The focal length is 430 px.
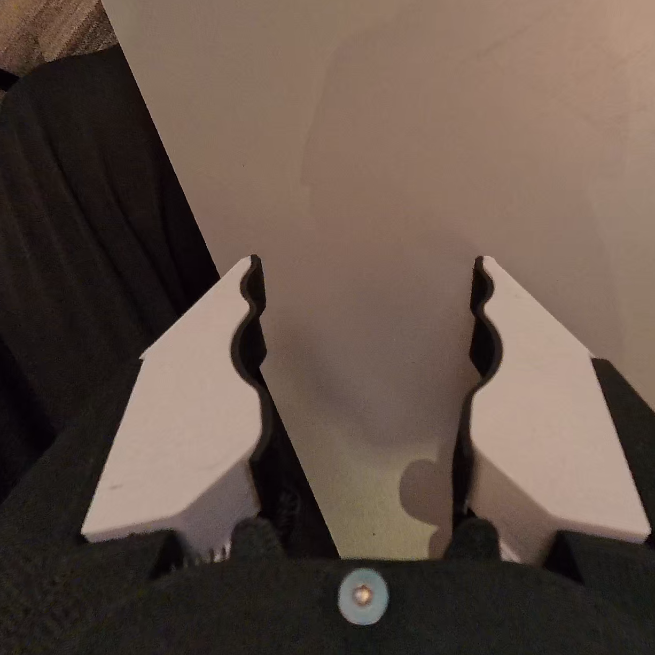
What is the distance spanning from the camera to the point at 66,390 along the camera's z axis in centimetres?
26.7

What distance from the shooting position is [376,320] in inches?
6.64

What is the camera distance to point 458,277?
15.2 centimetres

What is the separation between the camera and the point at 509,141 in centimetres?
14.1

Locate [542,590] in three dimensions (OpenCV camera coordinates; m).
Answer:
(0.025, 0.030, 0.050)

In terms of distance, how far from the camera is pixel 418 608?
5.0 cm

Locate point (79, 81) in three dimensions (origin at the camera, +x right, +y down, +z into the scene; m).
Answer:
(-0.159, -0.162, 0.286)

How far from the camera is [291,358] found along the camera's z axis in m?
0.189

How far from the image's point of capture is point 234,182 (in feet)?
0.670

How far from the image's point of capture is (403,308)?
0.534 ft

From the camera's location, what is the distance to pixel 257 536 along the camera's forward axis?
0.062m
